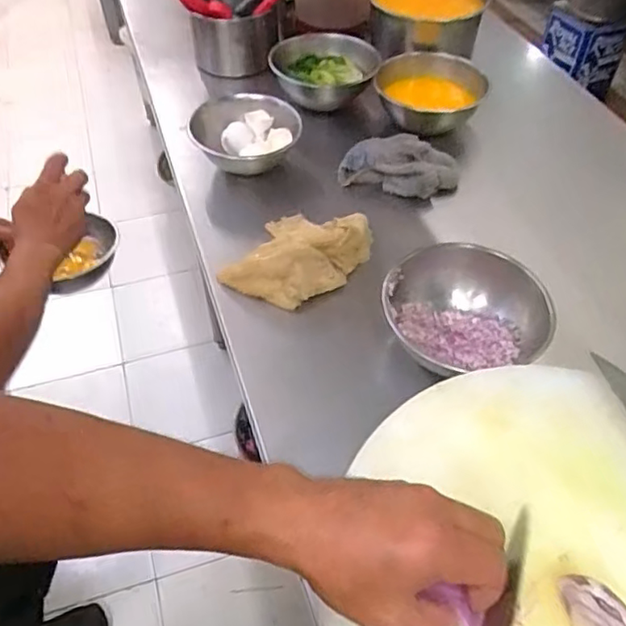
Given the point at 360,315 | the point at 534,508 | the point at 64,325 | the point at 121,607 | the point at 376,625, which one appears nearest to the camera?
the point at 376,625

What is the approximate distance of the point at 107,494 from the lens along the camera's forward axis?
0.315 meters

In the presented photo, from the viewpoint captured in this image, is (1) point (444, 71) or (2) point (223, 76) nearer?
(1) point (444, 71)

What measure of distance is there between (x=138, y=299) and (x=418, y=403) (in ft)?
4.891

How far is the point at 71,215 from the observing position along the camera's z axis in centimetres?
79.9

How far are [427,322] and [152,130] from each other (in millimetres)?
2166

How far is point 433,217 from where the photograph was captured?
0.846 meters

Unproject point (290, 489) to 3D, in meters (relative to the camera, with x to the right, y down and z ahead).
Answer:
(-0.013, 0.103, 0.349)

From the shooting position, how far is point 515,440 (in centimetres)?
48.0

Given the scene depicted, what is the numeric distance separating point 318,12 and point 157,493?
1068 millimetres

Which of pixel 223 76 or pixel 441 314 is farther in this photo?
pixel 223 76

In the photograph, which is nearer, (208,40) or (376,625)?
(376,625)

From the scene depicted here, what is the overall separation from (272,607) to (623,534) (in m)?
1.003

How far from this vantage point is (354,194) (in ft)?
2.841

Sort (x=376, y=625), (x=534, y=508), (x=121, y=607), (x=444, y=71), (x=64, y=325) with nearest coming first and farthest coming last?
(x=376, y=625), (x=534, y=508), (x=444, y=71), (x=121, y=607), (x=64, y=325)

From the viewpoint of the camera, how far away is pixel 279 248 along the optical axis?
70.9 cm

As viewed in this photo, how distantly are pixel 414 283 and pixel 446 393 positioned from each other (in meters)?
0.203

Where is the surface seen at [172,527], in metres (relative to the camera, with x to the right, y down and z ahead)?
(-0.078, 0.119, 0.331)

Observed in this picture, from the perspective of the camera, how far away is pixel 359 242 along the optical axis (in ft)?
2.386

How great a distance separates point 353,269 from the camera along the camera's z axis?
2.449ft

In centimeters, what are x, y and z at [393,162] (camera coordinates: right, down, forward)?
(11.4, -21.4, 85.3)

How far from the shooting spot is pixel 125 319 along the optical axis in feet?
5.998

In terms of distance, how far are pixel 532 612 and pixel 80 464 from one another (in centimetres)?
30.9
